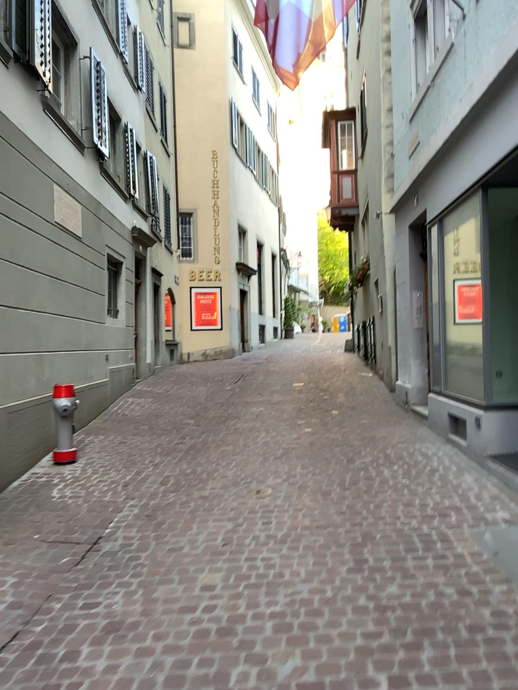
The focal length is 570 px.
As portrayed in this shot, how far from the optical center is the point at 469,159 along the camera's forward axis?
16.0 feet

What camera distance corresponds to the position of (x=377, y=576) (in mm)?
2873

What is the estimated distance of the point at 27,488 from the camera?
472 cm

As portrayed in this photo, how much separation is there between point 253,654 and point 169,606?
2.03 feet

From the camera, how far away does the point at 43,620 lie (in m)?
2.77

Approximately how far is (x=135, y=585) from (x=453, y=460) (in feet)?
9.92

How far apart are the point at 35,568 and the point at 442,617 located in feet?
7.42

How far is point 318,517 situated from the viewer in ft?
12.3

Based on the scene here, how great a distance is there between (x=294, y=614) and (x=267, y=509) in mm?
1405

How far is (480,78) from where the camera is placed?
4.13m

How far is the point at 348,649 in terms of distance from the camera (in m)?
2.29

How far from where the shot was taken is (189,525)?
3803 millimetres

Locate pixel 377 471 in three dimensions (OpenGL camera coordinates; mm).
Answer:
(987, -1106, -4688)

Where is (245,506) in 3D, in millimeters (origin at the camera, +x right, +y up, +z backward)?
(-89, -1216, -4086)

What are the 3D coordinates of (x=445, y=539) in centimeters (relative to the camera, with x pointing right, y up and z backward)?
(108, -116, -328)

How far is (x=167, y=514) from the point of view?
4031 millimetres
